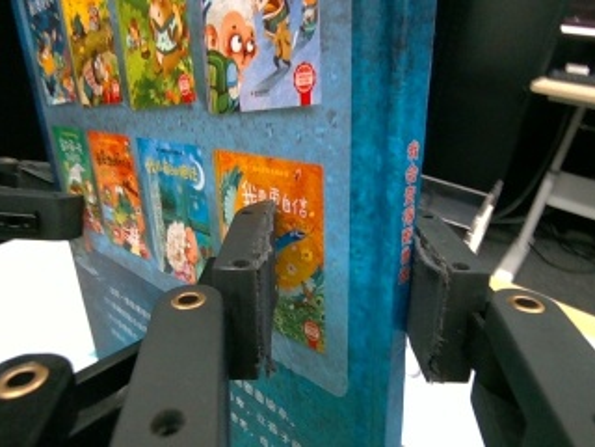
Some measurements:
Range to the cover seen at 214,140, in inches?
Its depth is about 4.7 in.
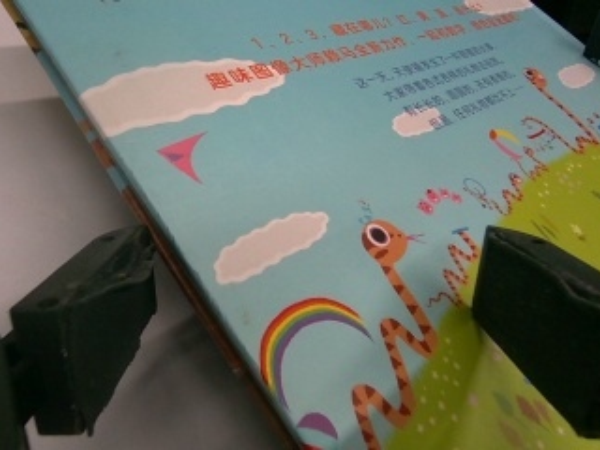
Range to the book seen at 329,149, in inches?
Its depth is about 4.3 in.
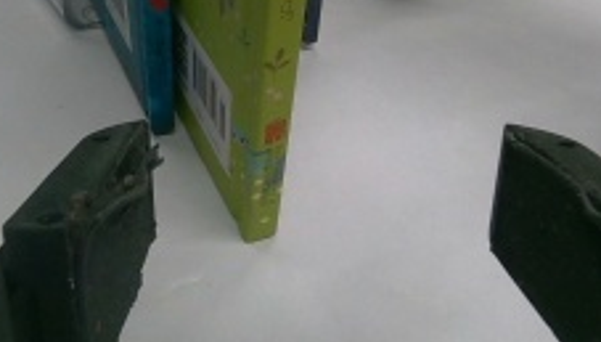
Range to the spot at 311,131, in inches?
Its depth is about 8.4 in.
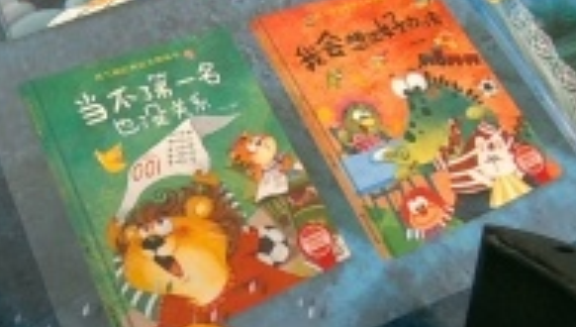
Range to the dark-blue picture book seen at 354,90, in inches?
Its depth is about 4.4 in.
